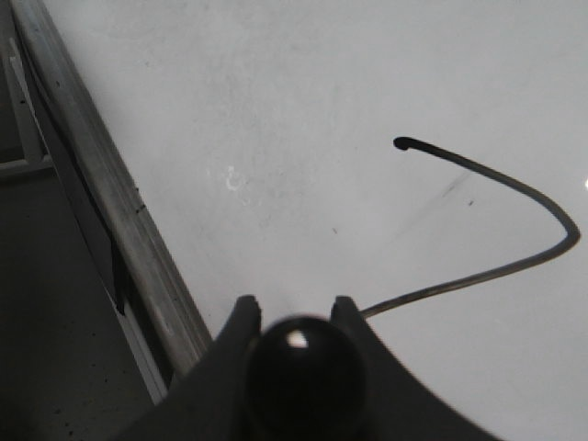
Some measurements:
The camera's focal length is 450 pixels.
The depth at the surface at x=375, y=184 is 202mm.
The camera is separated from the surface at x=169, y=84 by 249mm.
The depth at the surface at x=359, y=60 is 223mm.
Measured from the camera, the surface at x=310, y=95 is 228mm away.
Comparing the surface at x=369, y=183 and the surface at x=148, y=424, the more distant object is the surface at x=369, y=183.
Straight-line distance, the surface at x=169, y=84 to the surface at x=375, y=184: 129mm.
The camera is separated from the surface at x=267, y=89 by 237mm.
